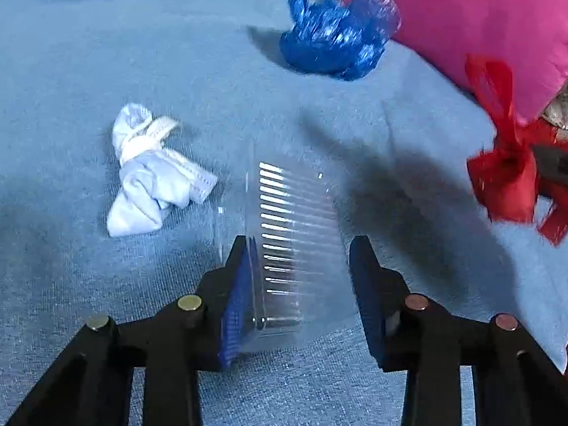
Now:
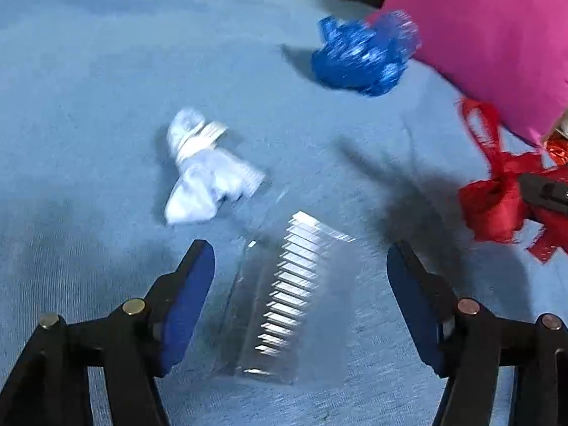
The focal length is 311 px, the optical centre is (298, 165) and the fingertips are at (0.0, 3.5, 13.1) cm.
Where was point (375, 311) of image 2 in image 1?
[347, 331]
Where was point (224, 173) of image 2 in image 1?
[169, 179]
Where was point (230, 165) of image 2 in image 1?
[176, 168]
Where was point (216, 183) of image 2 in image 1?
[159, 191]
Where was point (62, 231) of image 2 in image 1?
[5, 244]
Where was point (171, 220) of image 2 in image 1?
[113, 232]
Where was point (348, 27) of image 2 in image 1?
[321, 6]
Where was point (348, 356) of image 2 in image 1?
[320, 381]
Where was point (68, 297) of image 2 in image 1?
[13, 318]
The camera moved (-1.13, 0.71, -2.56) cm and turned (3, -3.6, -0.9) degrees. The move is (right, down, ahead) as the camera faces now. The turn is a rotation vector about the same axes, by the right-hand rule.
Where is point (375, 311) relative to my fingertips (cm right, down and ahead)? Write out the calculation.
Same point in image 1: (347, 331)
Lens distortion: large, but it has little effect on this depth
With the camera's turn undone = (347, 331) rotated by (-3, 3.6, 0.9) degrees = (366, 356)
Disparity in y = 356 - 311 = 45 px
Pixels from centre = 356 - 165 = 191 px
Depth = (focal length × move down - pixels from centre × move ahead) / disparity = (311 × 0.71 - 191 × (-2.56)) / 45 = (220.81 - (-488.96)) / 45 = 709.77 / 45 = 15.8 cm
Right of the camera ≈ 4.4 cm
Down from the camera ≈ 8.2 cm
Offset = (right, down, depth) - fingertips = (4.4, 8.2, 15.8) - (0.0, 3.5, 13.1) = (4.4, 4.7, 2.7) cm
Between the fingers? no
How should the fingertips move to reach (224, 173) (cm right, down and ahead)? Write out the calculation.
Same point in image 1: (169, 179)
Lens distortion: too large to triangulate
Depth by eye ≈ 16.3 cm
Right of the camera = (x - centre x) × depth / focal length = (224 - 298) × 16.3 / 311 = -3.9 cm
Down from the camera = (y - centre y) × depth / focal length = (173 - 165) × 16.3 / 311 = 0.4 cm
Offset = (right, down, depth) - fingertips = (-3.9, 0.4, 16.3) - (0.0, 3.5, 13.1) = (-3.9, -3.1, 3.2) cm
Between the fingers? no
